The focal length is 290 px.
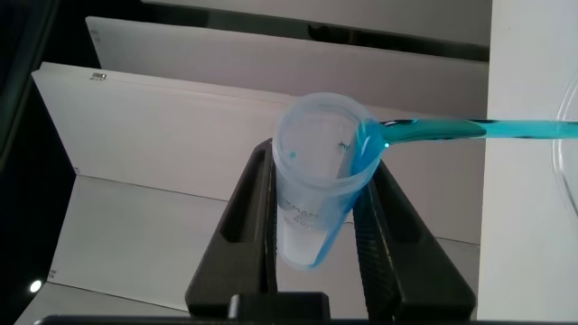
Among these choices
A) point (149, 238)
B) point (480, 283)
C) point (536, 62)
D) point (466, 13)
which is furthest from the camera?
point (466, 13)

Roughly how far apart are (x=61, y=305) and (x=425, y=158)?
4.126 ft

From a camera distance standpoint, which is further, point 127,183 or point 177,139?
point 127,183

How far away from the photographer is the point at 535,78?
25.1cm

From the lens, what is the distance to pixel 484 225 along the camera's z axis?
0.286 metres

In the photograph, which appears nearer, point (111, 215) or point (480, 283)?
point (480, 283)

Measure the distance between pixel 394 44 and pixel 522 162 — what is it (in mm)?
1273

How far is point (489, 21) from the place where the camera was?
125.8cm

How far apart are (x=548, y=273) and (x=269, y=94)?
72.7 cm

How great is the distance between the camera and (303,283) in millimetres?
976

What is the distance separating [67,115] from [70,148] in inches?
5.32

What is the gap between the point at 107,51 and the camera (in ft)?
3.462

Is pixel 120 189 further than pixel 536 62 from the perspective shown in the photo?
Yes

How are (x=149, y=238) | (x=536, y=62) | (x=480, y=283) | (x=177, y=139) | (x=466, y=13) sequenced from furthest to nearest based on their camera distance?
(x=466, y=13) → (x=149, y=238) → (x=177, y=139) → (x=480, y=283) → (x=536, y=62)

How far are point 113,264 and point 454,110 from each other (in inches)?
50.52

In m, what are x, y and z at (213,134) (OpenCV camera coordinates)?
(-0.215, -0.081, 0.893)

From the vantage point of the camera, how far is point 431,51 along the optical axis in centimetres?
134.5

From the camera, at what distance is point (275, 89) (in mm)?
1034

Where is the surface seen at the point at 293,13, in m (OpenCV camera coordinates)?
(0.046, -0.668, 1.316)

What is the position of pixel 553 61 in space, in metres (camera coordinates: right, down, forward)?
(0.218, -0.081, 0.234)

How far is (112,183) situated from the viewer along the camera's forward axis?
1.063m

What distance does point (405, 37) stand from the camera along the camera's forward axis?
132.9 centimetres

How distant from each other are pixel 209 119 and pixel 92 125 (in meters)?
0.406
